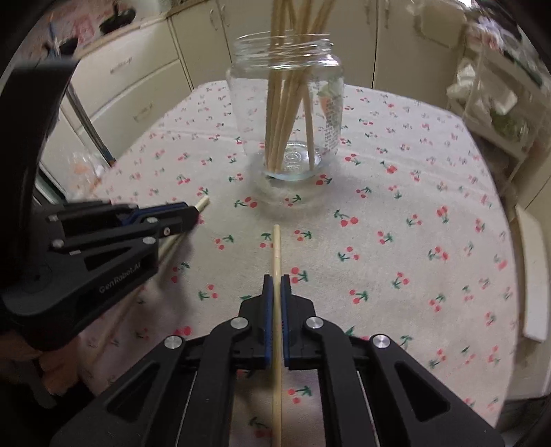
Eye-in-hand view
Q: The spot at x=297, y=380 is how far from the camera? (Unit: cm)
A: 10 cm from the camera.
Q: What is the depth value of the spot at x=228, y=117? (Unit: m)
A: It's 0.25 m away.
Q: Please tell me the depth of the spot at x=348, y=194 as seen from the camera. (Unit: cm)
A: The spot at x=348, y=194 sits about 16 cm away.
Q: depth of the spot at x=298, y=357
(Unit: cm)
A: Depth: 6 cm.
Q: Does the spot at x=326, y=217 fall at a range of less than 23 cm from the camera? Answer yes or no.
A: Yes
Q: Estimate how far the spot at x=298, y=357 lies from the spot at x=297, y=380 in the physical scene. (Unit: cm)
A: Straight line: 5 cm.
